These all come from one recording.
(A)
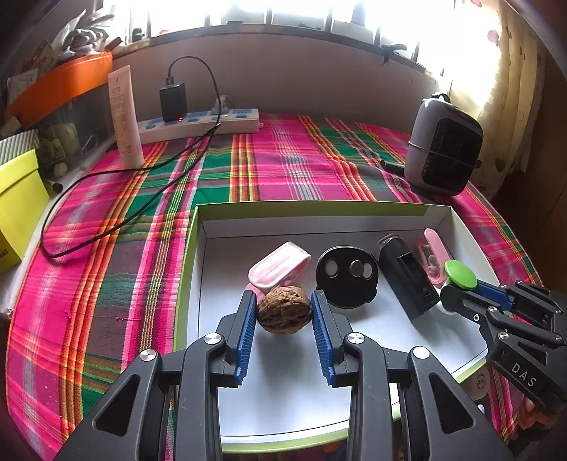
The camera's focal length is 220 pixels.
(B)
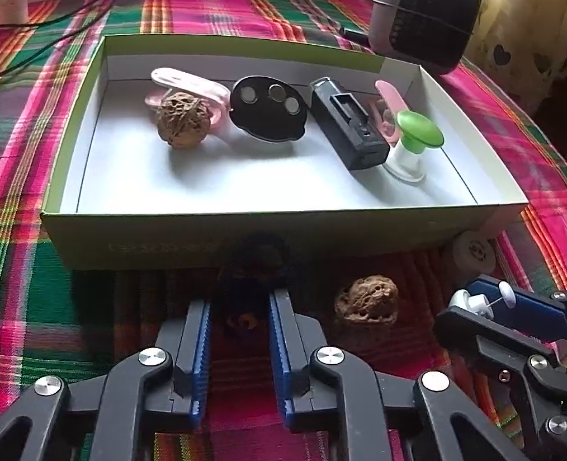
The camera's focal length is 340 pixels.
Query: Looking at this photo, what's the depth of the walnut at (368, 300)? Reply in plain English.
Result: About 117 mm.
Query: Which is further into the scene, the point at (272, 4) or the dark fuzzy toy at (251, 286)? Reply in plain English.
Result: My answer is the point at (272, 4).
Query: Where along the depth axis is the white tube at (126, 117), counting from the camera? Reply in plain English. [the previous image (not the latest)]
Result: Somewhere near 189 mm.
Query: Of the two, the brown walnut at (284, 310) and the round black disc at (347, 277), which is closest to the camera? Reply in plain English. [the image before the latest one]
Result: The brown walnut is nearer the lens.
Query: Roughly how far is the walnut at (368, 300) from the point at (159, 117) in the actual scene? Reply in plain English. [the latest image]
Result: I get 126 mm.
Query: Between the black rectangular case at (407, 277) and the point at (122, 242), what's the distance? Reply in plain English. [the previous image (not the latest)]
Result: Roughly 238 mm.
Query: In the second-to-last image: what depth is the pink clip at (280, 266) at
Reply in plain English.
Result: Roughly 129 mm from the viewpoint.
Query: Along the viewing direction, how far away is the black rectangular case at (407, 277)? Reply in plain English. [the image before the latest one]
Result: Looks like 138 mm.
